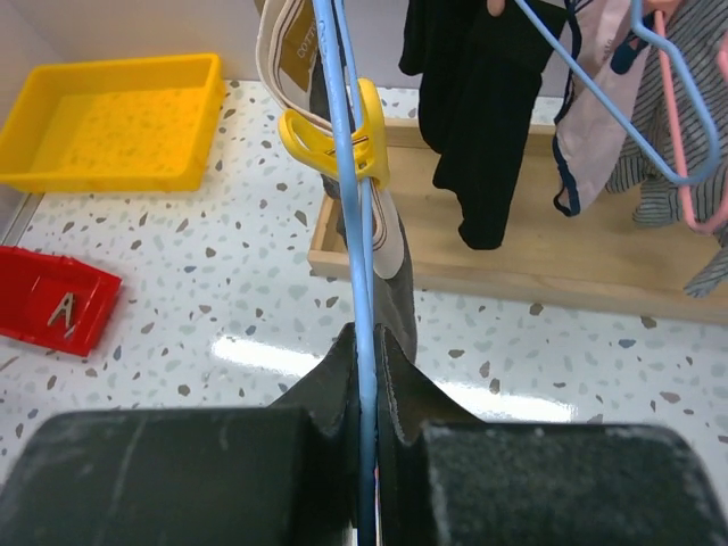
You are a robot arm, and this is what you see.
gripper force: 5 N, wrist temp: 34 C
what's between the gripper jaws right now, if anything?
a thin blue hanger
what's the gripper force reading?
The gripper force is 5 N.
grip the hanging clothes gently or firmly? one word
gently
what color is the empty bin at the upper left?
yellow-orange
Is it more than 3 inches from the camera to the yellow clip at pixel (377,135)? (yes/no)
Yes.
